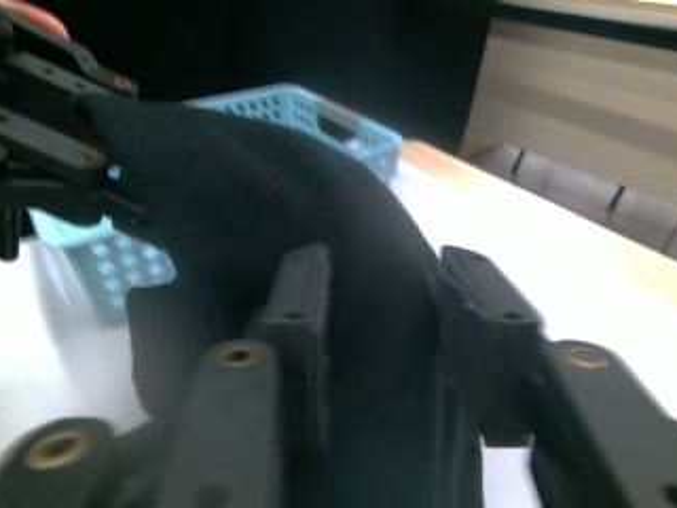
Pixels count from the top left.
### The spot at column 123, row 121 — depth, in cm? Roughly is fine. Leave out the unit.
13

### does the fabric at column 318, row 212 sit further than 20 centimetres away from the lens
Nope

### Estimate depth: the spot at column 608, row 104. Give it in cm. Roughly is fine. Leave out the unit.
134

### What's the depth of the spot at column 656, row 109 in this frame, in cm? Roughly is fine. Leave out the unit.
125

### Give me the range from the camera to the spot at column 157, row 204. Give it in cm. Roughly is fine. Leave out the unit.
11

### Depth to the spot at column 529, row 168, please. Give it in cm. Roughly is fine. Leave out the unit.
205

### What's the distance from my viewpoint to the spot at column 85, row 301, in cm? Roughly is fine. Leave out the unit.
36

